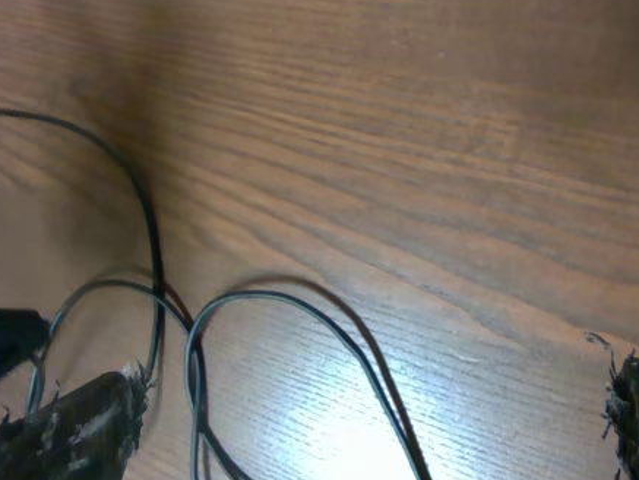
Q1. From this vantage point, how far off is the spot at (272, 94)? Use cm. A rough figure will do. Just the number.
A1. 29

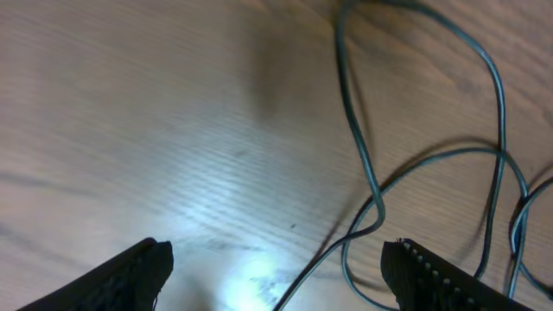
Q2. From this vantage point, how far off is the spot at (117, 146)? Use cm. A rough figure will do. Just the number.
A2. 22

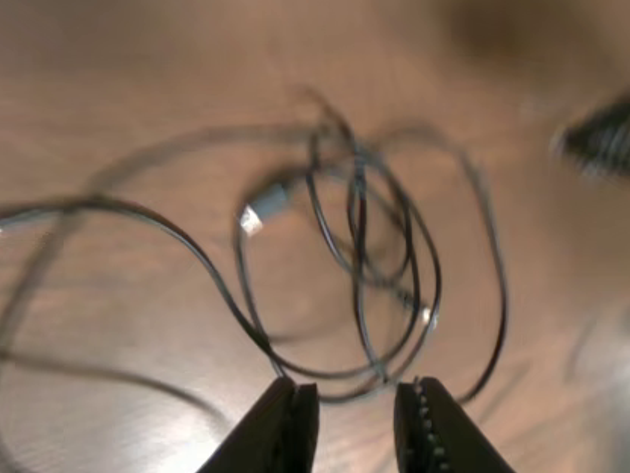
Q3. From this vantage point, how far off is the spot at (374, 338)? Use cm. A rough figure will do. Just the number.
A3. 39

